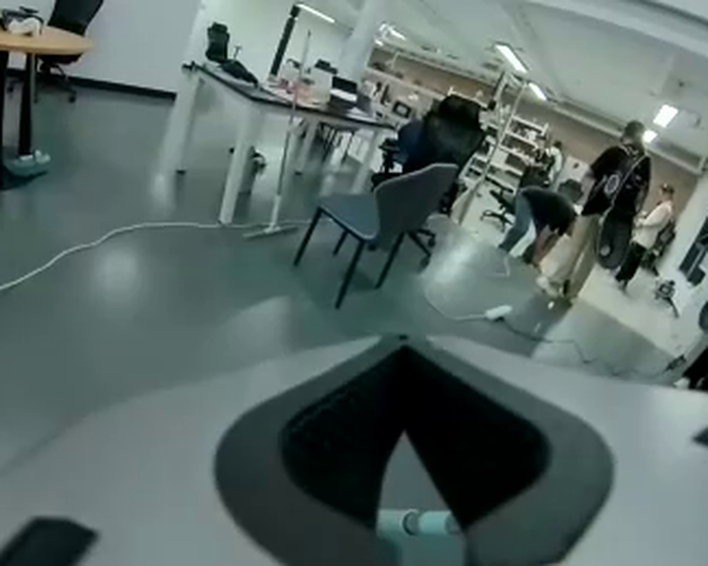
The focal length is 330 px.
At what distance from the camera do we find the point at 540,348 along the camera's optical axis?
1825 mm

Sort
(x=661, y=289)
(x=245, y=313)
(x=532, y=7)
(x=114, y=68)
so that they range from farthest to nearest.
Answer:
(x=661, y=289) > (x=114, y=68) > (x=532, y=7) > (x=245, y=313)

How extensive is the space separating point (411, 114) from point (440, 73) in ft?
1.998

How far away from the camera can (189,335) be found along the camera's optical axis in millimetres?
1188

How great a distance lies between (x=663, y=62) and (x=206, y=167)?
3.997 m

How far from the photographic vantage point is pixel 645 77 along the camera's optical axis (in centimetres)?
211.0

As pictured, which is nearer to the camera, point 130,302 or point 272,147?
point 130,302

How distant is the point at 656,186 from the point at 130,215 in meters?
5.556

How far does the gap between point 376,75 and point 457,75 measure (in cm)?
90.6

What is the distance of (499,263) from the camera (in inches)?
104.70

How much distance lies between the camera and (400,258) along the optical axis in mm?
2169

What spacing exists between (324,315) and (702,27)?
3.011 metres

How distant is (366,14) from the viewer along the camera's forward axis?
2.788m

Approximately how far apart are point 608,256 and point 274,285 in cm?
249.4

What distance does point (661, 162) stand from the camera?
10.220 ft

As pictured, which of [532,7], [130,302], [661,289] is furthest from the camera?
[661,289]

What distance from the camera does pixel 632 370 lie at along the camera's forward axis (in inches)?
74.06

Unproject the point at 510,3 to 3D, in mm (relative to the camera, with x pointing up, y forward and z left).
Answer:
(2391, 1966, -1340)

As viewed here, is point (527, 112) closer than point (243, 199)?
No

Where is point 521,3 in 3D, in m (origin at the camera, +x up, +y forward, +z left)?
(2.252, 1.828, -1.359)

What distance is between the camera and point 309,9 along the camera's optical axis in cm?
378.0

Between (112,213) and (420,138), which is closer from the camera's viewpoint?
(112,213)

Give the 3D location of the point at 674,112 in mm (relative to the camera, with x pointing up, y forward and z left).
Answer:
(1593, 2215, -3452)
